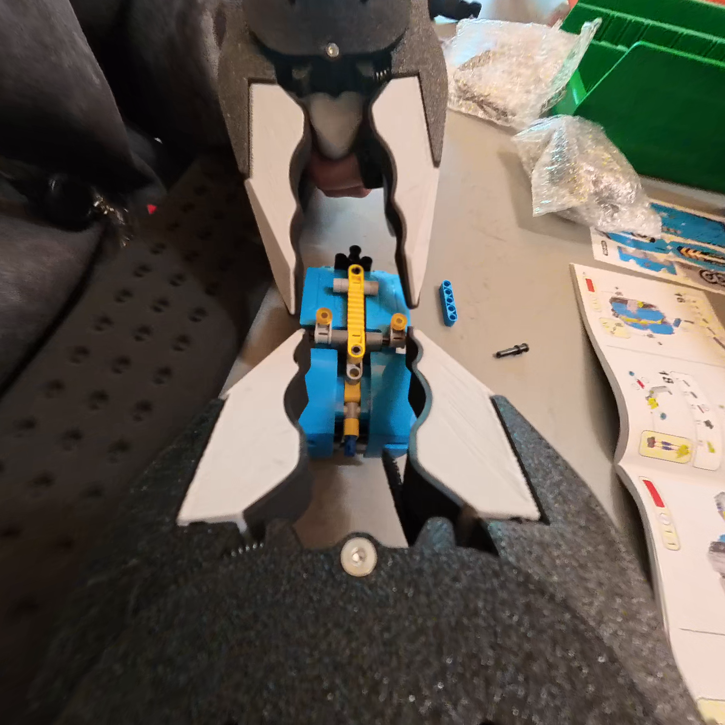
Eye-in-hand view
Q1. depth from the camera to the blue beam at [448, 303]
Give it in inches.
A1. 9.3

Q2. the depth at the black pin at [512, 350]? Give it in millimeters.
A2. 227

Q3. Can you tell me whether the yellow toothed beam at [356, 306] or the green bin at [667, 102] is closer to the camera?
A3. yellow toothed beam

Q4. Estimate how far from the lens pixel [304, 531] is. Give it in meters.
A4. 0.163

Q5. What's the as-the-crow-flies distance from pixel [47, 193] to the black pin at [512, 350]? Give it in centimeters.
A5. 31.3

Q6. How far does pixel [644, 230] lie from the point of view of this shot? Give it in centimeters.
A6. 28.3

